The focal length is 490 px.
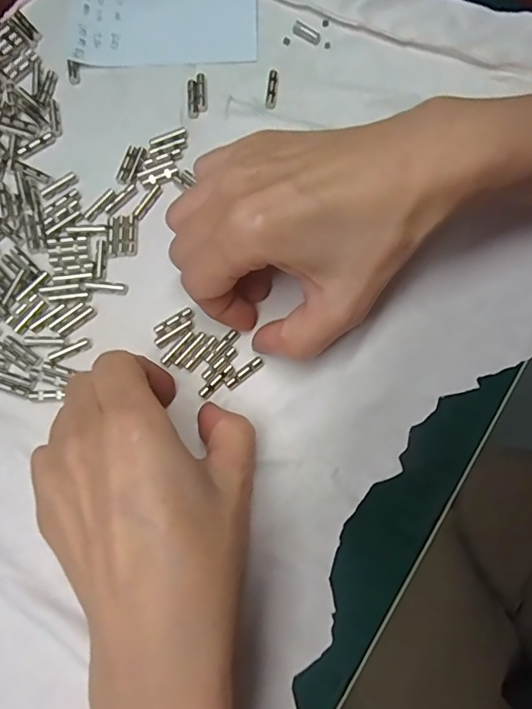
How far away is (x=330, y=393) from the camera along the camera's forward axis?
22.8 centimetres

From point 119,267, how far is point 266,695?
201 millimetres

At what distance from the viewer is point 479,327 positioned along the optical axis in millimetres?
236

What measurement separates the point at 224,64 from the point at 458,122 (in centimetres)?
14.6

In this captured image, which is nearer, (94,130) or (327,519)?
(327,519)

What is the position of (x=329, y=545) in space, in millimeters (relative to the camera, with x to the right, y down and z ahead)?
(27, 83, 209)

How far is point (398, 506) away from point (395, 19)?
0.849ft

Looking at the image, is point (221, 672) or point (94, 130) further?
point (94, 130)

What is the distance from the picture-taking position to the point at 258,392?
0.227 m

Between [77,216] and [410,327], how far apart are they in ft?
0.568

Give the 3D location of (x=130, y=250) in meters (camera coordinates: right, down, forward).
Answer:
(-0.067, -0.051, 0.243)

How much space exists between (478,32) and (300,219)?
0.633 ft

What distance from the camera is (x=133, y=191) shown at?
25.0 cm

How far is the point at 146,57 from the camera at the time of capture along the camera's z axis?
272 millimetres

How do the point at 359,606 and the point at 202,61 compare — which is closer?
the point at 359,606

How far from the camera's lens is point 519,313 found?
0.240 meters

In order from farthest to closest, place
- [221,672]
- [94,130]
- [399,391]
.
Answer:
1. [94,130]
2. [399,391]
3. [221,672]

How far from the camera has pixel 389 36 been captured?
0.277m

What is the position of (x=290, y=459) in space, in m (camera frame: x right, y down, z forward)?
(0.011, 0.048, 0.220)

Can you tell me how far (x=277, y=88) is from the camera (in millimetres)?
267

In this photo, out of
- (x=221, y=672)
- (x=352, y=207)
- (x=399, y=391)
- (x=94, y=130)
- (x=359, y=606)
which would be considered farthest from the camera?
(x=94, y=130)

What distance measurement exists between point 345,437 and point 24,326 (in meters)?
0.161

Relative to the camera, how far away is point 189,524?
15.2cm
